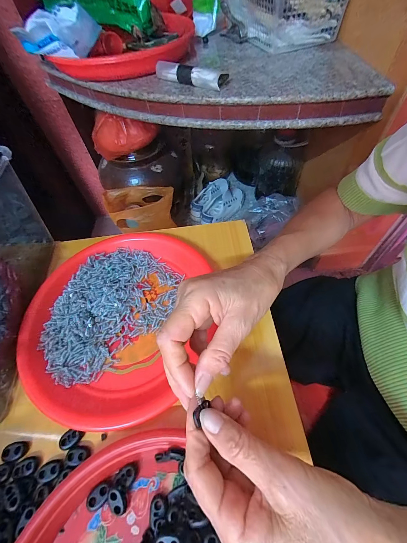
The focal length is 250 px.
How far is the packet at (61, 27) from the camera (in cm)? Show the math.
Endpoints: (11, 30), (101, 30)
Physical size ≈ 17.5 cm
Size in the image = 101 − 11 = 90 px
Depth = focal length × physical size ÷ size in the image = 250 × 17.5 ÷ 90 = 48.6 cm
